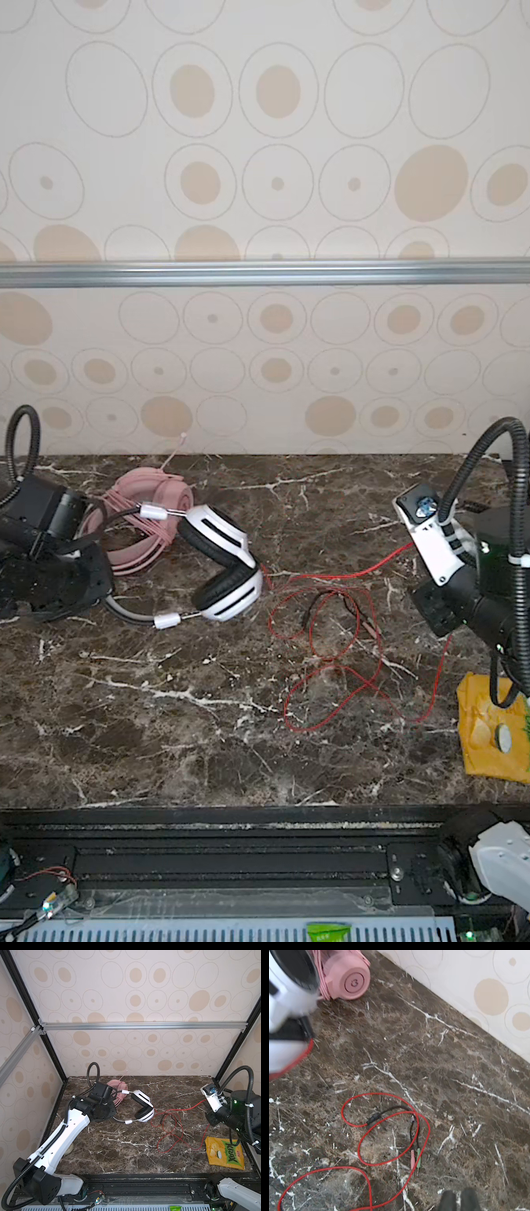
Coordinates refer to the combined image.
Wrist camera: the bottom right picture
[request] Work out how far the surface at <338, 1154> is from the camera's viewpoint. Use millimeters. Tell me briefly.
[reply] Looks like 447 mm.
[request] The pink headphones at <345, 969> from the surface at <422, 995>, distance (millimeters)? Tell me briefly.
[reply] I'd say 230 mm.
[request] How far off is the pink headphones at <345, 969> from whoever took this picture (millimeters)? Tell me briefly.
[reply] The depth is 533 mm.
[request] Tell me how far it is between the surface at <321, 1058> and the surface at <366, 971>. Use millimeters. Tell me briefly.
[reply] 220 mm or so.
[request] What's the z-distance of the surface at <366, 971> from the camera (millimeters)? Tell me briefly.
[reply] Roughly 565 mm.
[request] Is the surface at <511, 1120> located more distant from the camera compared to the surface at <422, 995>?
[reply] no
